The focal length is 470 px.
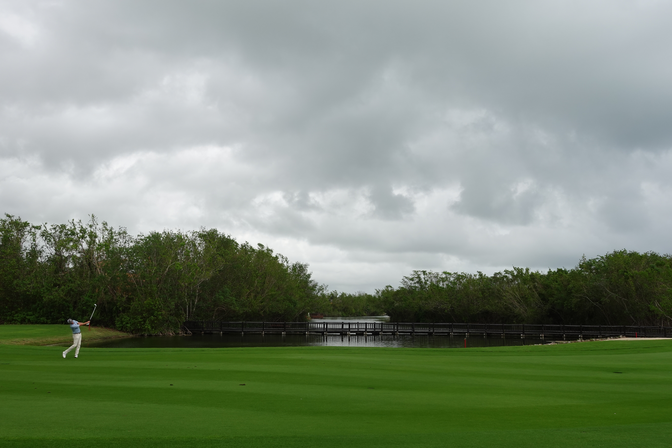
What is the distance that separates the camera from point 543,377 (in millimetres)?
13422

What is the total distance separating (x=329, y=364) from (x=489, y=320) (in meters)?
67.0

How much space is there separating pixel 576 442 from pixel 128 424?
666cm

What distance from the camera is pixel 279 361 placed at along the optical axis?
698 inches

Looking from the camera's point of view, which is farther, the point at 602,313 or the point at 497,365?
the point at 602,313

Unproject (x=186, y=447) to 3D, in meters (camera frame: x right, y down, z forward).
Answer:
(-1.99, 2.98, 6.27)

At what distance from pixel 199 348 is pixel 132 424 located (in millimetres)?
18779

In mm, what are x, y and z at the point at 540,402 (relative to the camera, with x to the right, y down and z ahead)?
(4143, 3627, 9539)

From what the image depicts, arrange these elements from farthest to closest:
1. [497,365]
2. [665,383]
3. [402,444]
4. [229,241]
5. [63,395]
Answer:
[229,241]
[497,365]
[665,383]
[63,395]
[402,444]

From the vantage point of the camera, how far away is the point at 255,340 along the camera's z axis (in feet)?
162

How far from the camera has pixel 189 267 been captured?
55969 millimetres

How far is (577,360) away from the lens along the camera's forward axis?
19.0 meters

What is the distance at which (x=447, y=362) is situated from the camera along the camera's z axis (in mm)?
18266

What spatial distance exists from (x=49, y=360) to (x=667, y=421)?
771 inches

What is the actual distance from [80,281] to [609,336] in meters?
58.5

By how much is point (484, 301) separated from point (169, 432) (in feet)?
245

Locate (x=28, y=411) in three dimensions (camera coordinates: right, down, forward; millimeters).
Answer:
(-5468, 3333, 8367)

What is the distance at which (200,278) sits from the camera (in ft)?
187

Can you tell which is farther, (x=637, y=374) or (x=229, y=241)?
(x=229, y=241)

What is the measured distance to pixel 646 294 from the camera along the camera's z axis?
171 ft

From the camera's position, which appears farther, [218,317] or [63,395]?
[218,317]

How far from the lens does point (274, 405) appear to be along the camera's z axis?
909 cm

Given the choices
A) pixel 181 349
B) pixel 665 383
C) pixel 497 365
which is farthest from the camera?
pixel 181 349
